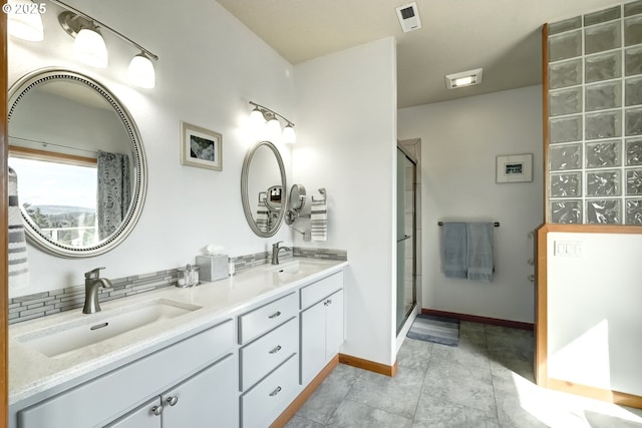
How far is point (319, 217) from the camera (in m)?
2.389
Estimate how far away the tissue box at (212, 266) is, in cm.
167.4
